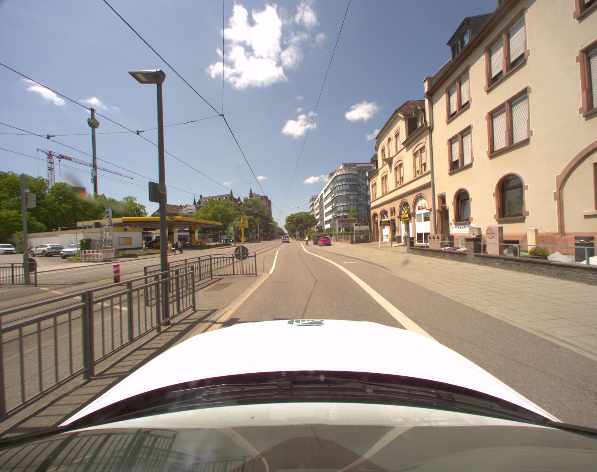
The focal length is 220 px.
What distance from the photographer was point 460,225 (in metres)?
13.8

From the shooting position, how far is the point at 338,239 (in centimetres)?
4295

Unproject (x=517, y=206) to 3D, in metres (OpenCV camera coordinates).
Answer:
(10.39, -1.34, 10.79)

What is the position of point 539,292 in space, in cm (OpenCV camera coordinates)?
(534, 128, 504)

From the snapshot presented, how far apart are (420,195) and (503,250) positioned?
10884mm

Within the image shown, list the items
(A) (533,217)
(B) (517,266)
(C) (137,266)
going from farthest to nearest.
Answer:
(C) (137,266) > (A) (533,217) > (B) (517,266)

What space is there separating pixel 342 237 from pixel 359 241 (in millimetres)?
6512

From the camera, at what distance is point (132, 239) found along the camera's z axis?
35.7 m

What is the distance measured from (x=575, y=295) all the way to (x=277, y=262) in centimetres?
1098

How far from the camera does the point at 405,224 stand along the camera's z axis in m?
21.9

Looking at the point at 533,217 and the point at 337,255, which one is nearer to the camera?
the point at 533,217

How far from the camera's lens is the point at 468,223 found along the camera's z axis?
43.3 ft

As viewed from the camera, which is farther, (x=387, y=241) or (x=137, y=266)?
(x=387, y=241)

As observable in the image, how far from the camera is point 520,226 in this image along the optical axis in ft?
32.8

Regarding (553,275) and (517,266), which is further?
(517,266)

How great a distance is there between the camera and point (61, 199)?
5784 cm

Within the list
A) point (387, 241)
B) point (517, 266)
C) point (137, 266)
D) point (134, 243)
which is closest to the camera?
point (517, 266)

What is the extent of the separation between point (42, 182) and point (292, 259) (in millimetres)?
75715

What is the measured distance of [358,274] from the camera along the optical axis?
8460 mm

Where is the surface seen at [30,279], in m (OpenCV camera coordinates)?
(-12.80, 2.09, 10.50)

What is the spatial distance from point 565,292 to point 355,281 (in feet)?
15.3

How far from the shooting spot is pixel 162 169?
403cm

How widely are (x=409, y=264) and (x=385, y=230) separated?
1850 cm
